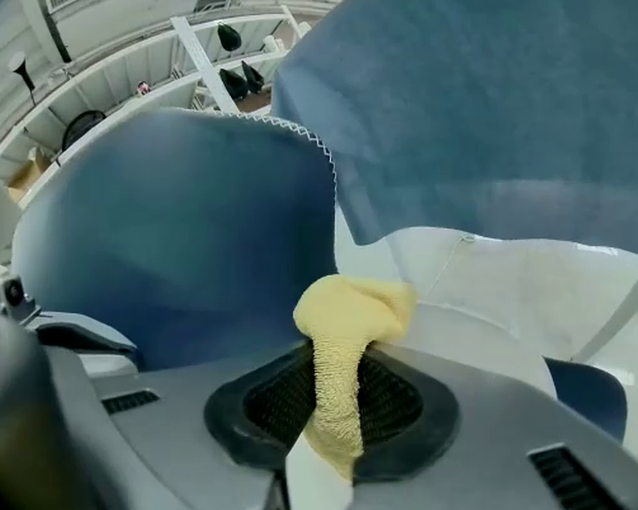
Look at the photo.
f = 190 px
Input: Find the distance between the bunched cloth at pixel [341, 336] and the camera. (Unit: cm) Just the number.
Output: 9.0
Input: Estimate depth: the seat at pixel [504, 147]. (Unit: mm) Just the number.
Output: 126
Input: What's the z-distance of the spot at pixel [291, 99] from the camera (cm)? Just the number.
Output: 24.1
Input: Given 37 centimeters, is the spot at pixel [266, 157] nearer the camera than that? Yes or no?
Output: Yes.
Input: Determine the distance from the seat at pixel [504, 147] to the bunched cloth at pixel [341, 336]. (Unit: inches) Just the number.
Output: 9.1
